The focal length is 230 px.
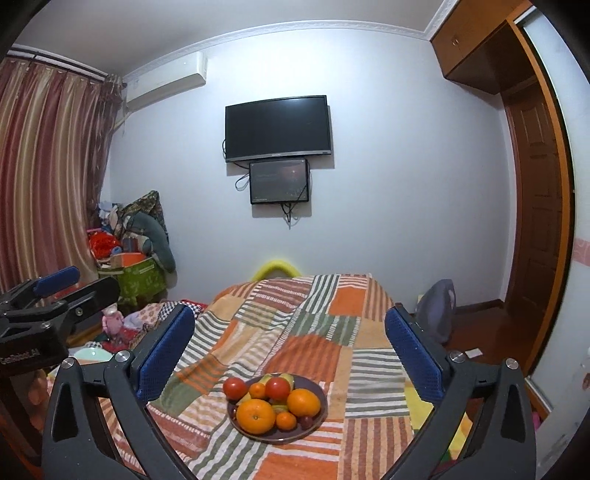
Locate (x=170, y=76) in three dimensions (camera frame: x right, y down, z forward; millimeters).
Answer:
(-965, -1376, 1305)

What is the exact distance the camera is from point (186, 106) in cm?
148.0

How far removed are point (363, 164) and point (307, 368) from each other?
1.335 m

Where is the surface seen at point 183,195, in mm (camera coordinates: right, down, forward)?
(-813, -380, 1616)

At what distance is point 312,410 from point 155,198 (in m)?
1.789

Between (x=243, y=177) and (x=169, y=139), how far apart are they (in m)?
0.768

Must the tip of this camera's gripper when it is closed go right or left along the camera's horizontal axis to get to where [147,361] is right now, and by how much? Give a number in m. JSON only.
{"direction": "left", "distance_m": 0.057}

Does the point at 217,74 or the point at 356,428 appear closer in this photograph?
the point at 356,428

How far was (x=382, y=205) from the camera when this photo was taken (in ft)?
4.756

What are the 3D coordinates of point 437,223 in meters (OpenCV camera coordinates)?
(1.098, -0.154, 1.412)

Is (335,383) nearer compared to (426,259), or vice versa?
(335,383)

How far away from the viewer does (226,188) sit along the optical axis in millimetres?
1567

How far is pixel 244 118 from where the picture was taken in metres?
1.389

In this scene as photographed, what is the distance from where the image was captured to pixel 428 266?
148.0cm

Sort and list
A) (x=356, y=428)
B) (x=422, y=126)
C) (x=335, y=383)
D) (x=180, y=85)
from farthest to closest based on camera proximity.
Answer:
(x=180, y=85)
(x=422, y=126)
(x=335, y=383)
(x=356, y=428)

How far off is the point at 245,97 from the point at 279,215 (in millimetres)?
935

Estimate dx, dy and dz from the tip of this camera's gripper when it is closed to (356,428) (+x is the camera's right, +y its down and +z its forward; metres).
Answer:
(0.120, 0.289, 0.164)

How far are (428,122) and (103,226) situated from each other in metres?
2.770

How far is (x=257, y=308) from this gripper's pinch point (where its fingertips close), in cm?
65.0

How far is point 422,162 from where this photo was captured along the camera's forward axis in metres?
1.350

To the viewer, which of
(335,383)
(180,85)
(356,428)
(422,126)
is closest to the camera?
(356,428)

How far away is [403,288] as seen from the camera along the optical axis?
153.5 cm

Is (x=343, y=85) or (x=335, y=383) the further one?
(x=343, y=85)

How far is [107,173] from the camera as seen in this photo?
1656 mm

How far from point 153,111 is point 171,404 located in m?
2.152

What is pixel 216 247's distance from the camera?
65.33 inches

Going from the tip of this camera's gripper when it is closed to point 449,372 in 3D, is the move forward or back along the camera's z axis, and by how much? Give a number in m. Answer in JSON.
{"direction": "back", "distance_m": 0.074}
